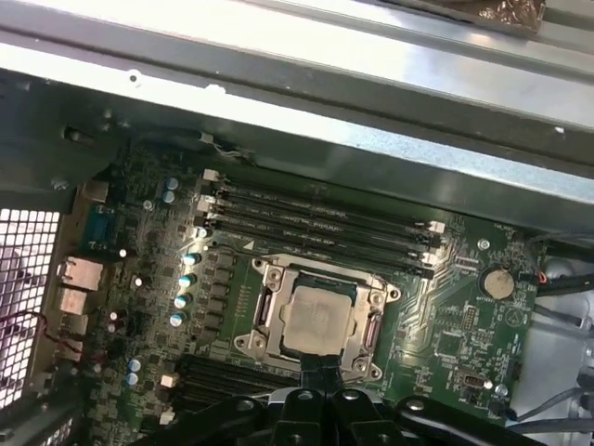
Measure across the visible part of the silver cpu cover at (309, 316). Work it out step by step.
Actual size ≈ 8.1 cm
Endpoints: (258, 305), (377, 332)
Size in the image = √((377 - 258)² + (332 - 305)²) = 122 px
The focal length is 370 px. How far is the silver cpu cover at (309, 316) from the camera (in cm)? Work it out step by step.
Distance from the camera = focal length × actual size / size in the image = 370 × 8.1 / 122 = 24.6 cm
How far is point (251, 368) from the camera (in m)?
0.250
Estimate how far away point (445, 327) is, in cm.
25.0
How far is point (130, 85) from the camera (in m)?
0.101
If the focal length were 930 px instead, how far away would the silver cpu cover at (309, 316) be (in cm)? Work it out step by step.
Distance from the camera = focal length × actual size / size in the image = 930 × 8.1 / 122 = 61.7 cm
